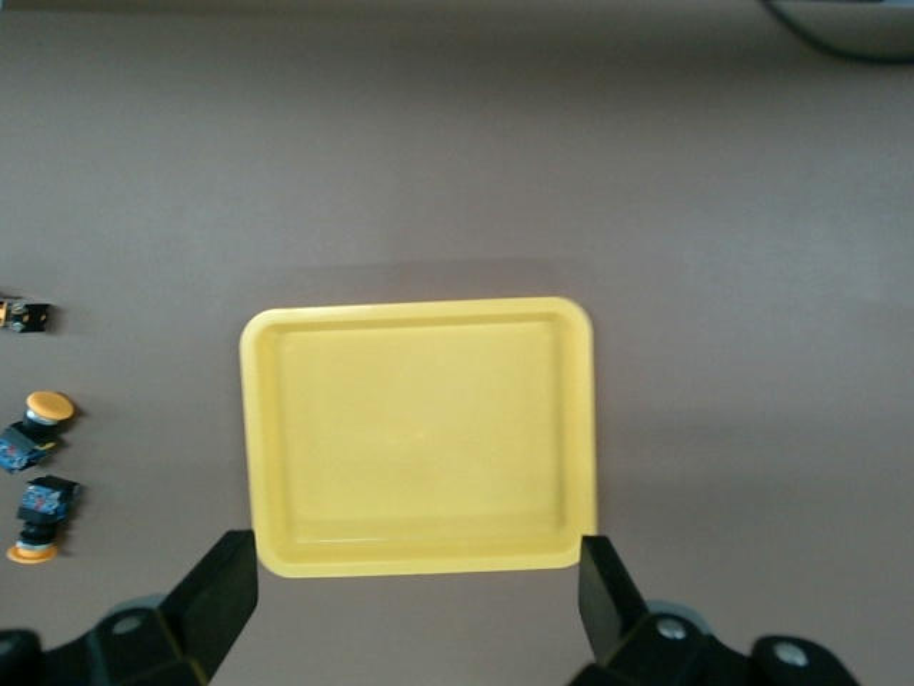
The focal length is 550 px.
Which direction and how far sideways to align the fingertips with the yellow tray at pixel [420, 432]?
The lateral shift required before the jaws line up with the yellow tray at pixel [420, 432] is 2.6 centimeters left.
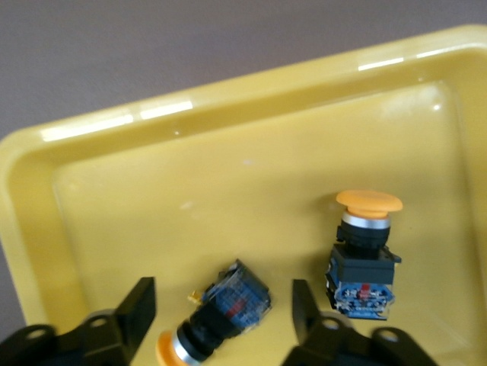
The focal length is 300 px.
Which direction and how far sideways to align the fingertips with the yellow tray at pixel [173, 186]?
The lateral shift required before the jaws line up with the yellow tray at pixel [173, 186] is 4.0 centimeters left.
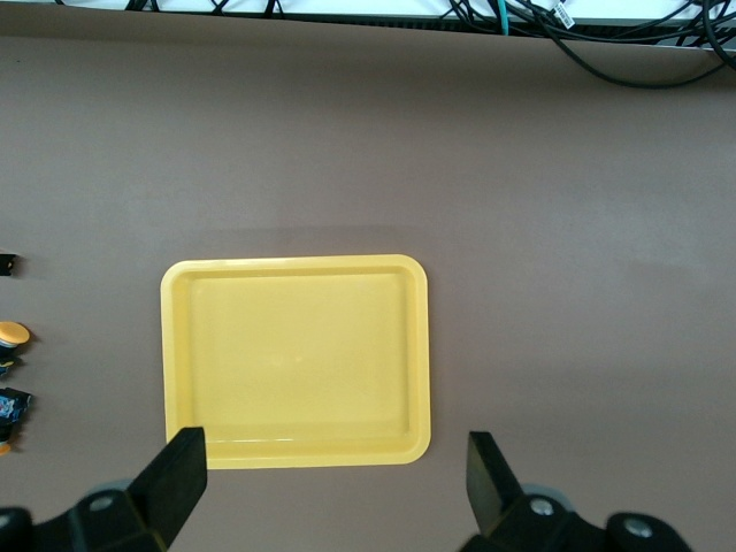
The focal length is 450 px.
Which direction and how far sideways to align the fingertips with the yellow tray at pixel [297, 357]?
The lateral shift required before the jaws line up with the yellow tray at pixel [297, 357] is 8.1 centimeters left.
